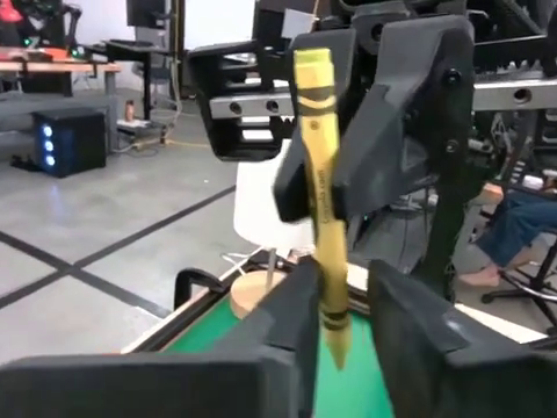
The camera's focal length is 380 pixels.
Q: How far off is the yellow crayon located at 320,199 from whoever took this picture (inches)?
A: about 3.9 in
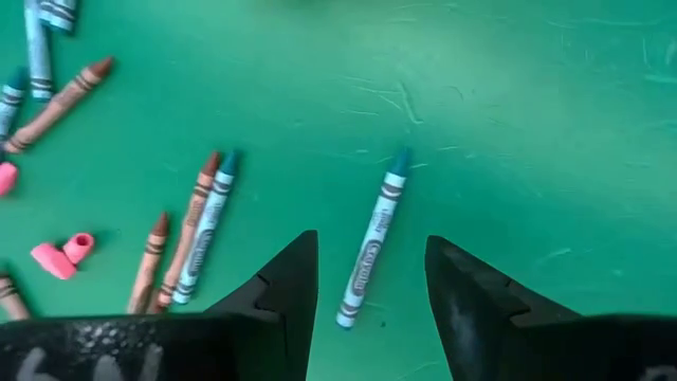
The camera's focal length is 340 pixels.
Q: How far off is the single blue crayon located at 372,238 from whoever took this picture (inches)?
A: about 6.0 in
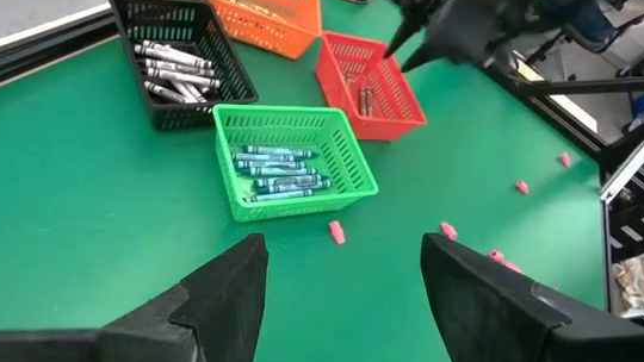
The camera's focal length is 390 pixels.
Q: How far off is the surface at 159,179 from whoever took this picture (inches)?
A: about 14.5 in
